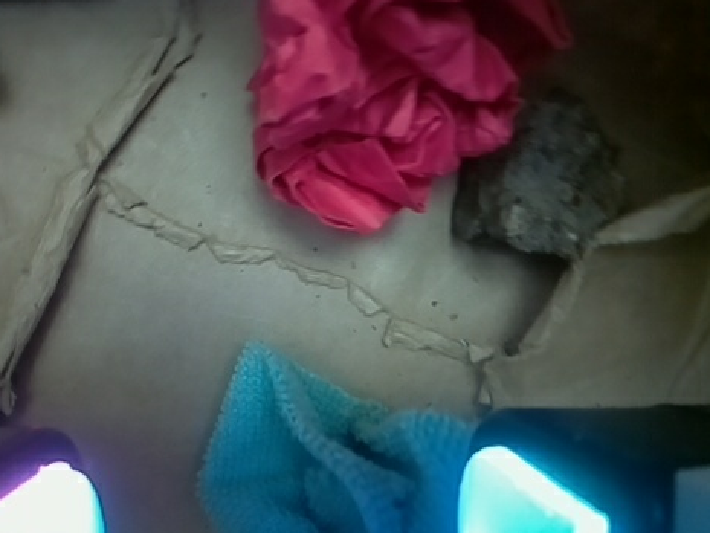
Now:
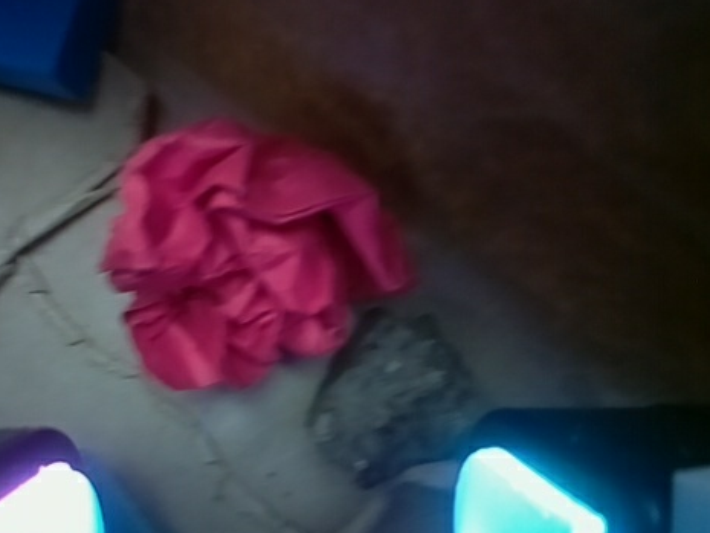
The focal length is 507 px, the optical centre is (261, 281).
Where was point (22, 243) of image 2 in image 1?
[99, 157]
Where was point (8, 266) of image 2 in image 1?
[93, 188]
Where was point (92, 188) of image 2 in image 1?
[151, 72]
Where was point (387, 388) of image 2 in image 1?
[553, 166]
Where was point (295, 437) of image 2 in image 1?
[445, 261]
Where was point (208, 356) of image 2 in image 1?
[370, 195]
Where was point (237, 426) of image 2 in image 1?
[388, 270]
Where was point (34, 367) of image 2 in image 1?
[162, 285]
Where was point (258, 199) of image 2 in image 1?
out of view
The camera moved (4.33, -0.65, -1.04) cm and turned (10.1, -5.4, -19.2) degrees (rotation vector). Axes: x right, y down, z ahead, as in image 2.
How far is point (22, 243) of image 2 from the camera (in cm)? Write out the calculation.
In image 1: (99, 157)
Lens distortion: small
With the camera's turn undone = (99, 157) rotated by (-10.1, 5.4, 19.2) degrees = (186, 213)
Disparity in x = 186 - 22 = 164 px
Pixels from centre = 186 - 261 = -75 px
Depth = (focal length * move right - pixels from centre * move ahead) / disparity = (507 * 4.33 - (-75) * (-1.04)) / 164 = (2195.31 - 78) / 164 = 2117.31 / 164 = 12.9 cm
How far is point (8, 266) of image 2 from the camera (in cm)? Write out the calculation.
In image 1: (93, 188)
Lens distortion: small
With the camera's turn undone = (93, 188) rotated by (-10.1, 5.4, 19.2) degrees = (170, 238)
Disparity in x = 170 - 8 = 162 px
Pixels from centre = 170 - 261 = -91 px
Depth = (focal length * move right - pixels from centre * move ahead) / disparity = (507 * 4.33 - (-91) * (-1.04)) / 162 = (2195.31 - 94.64) / 162 = 2100.67 / 162 = 13.0 cm
